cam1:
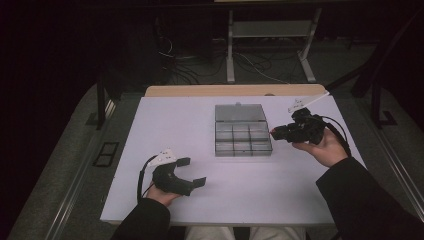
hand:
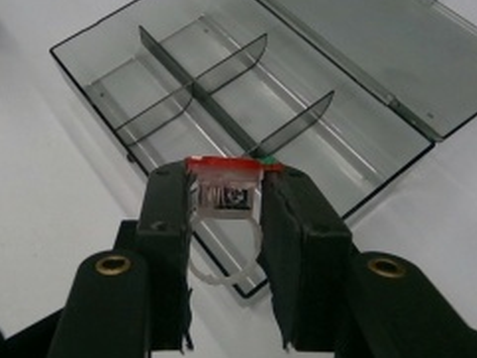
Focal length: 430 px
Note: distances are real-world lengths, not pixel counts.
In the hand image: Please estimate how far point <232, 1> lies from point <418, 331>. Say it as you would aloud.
Two hundred seventy millimetres.
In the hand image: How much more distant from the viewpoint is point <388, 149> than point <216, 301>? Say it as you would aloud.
Thirty-seven millimetres.
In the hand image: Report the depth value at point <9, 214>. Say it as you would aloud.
Two hundred forty-five millimetres.
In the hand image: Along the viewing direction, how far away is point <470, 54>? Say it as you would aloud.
Three hundred four millimetres.
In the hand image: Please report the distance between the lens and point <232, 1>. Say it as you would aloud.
Two hundred eighty-seven millimetres.
